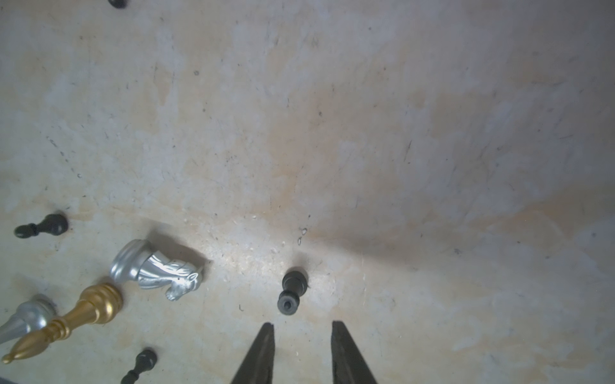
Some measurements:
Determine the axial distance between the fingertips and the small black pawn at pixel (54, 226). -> ~7.0 centimeters
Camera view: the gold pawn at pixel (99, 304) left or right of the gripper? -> left
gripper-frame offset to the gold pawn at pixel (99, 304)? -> left 14.9 centimeters / down 4.5 centimeters / forward 4.4 centimeters
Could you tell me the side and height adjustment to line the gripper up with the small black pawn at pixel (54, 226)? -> left 18.5 centimeters / up 0.1 centimeters
